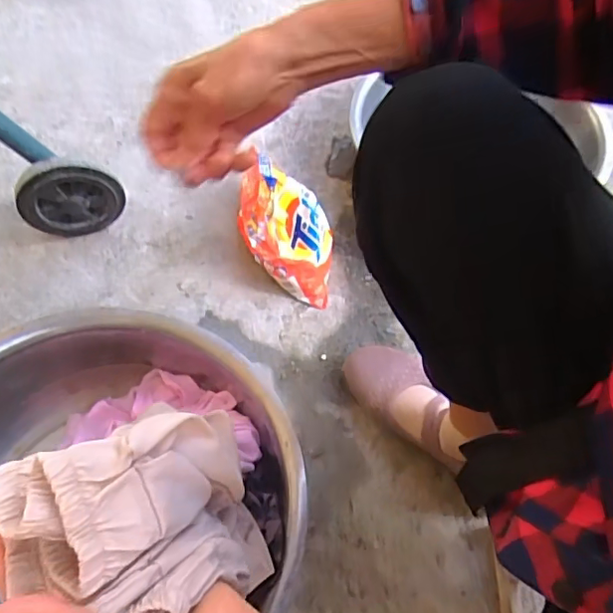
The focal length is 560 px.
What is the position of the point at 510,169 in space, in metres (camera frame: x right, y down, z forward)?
(0.137, -0.091, 0.374)

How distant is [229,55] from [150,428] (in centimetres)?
24.9

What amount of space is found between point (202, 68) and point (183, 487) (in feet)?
0.90

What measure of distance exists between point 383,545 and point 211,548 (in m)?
0.37

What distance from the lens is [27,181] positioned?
26.76 inches

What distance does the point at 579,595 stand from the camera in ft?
0.95

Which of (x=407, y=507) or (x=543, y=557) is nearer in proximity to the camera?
(x=543, y=557)

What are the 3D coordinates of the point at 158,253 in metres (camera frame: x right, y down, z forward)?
(-0.209, -0.075, 0.788)

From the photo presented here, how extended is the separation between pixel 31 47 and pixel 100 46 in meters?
0.12

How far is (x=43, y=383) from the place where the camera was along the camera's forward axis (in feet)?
2.00

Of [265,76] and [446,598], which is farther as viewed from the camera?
[446,598]

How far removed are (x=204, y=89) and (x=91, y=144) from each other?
58.0 cm

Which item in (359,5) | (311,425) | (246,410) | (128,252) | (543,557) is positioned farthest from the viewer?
(128,252)

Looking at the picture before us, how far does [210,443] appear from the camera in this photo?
0.33m

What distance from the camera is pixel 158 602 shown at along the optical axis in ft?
0.89

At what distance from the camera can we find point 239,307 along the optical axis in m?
0.75

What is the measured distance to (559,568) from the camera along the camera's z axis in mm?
296

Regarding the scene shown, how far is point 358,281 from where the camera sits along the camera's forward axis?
31.70 inches

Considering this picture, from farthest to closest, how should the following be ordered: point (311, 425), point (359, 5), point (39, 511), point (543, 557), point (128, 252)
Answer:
point (128, 252), point (311, 425), point (359, 5), point (543, 557), point (39, 511)

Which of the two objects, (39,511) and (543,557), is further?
(543,557)

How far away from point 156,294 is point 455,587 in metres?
0.51

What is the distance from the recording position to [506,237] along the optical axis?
39.5cm

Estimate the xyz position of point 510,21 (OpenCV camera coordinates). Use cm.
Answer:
(13.2, -18.4, 36.1)
